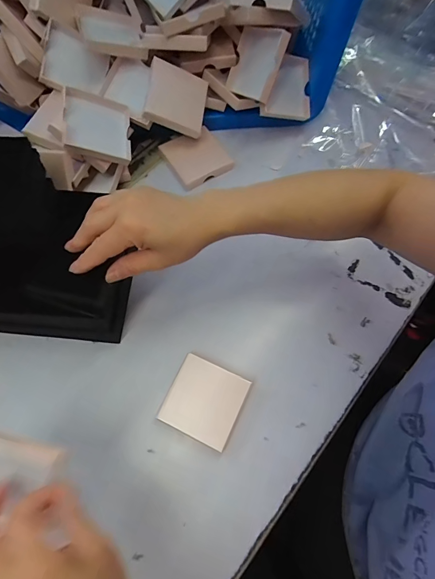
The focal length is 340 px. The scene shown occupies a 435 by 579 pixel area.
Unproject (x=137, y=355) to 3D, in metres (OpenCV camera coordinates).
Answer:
(-0.093, 0.076, 0.403)

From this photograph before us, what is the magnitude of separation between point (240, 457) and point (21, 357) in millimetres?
268

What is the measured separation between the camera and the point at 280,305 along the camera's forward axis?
0.437m

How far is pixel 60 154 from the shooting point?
1.291 feet

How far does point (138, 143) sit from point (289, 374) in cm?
40.1

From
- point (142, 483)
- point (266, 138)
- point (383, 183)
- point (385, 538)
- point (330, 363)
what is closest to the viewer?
point (385, 538)

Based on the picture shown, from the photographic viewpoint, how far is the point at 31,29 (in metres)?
0.445

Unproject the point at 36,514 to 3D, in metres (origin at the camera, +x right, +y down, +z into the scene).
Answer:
(-0.121, 0.151, 0.235)

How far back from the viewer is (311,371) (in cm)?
40.5

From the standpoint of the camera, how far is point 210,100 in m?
0.487

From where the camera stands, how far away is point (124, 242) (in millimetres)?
282

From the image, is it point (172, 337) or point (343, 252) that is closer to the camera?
point (172, 337)

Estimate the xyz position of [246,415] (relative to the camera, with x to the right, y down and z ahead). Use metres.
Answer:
(0.032, 0.139, 0.386)

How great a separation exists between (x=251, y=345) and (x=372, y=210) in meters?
0.199

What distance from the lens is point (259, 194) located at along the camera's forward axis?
31.6 cm

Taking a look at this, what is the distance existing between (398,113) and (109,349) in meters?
0.536

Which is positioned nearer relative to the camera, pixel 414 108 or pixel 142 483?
pixel 142 483

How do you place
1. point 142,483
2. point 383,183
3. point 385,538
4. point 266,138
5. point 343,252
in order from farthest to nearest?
1. point 266,138
2. point 343,252
3. point 142,483
4. point 383,183
5. point 385,538

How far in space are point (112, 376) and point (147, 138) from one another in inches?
14.14

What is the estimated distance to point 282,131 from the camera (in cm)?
51.3

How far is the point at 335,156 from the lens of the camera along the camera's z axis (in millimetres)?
520

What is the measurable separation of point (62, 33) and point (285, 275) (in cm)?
42.6
